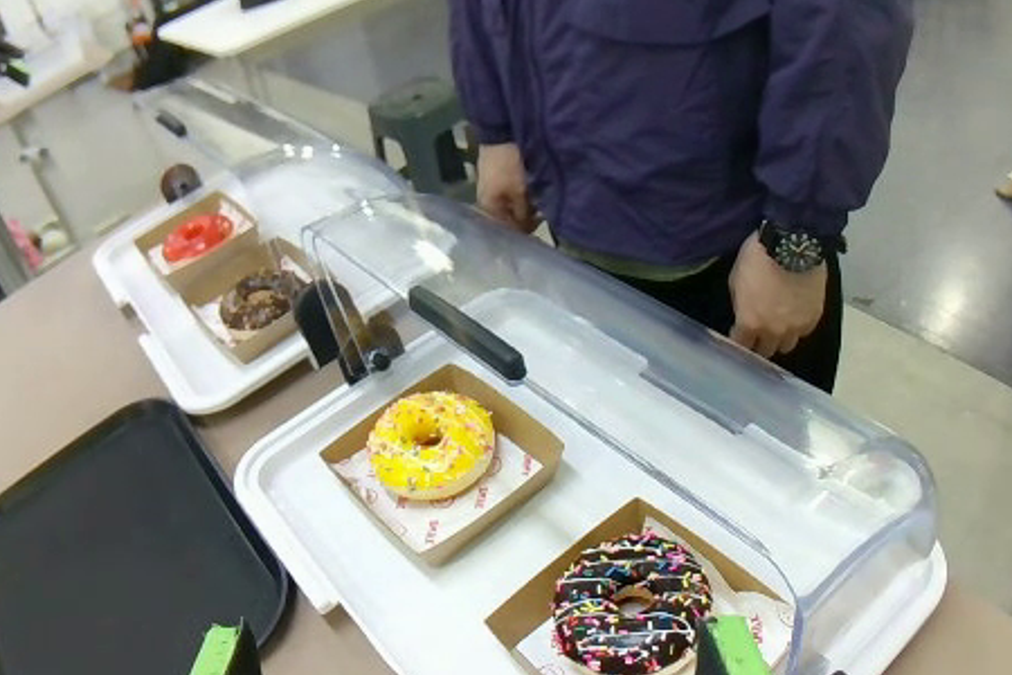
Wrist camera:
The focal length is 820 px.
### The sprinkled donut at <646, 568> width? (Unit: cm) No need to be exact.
Maybe 9 cm.

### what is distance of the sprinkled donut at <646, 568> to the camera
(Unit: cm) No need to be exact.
Estimated at 47 cm.

